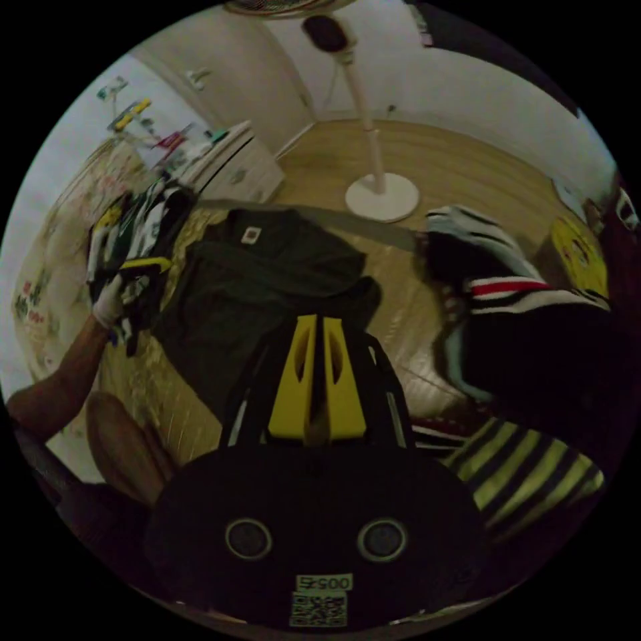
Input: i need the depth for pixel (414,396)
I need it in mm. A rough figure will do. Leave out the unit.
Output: 200
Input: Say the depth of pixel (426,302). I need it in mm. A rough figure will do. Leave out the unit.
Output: 214
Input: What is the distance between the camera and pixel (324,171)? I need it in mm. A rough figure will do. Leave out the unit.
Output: 956
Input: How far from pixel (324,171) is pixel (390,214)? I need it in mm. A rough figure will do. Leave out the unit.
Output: 604
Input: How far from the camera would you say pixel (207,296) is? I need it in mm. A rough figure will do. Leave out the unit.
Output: 333
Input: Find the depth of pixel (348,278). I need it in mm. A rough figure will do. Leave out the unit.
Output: 252
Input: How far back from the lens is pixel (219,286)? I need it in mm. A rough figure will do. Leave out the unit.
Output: 323
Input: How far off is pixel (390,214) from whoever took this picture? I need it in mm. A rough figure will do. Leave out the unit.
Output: 728
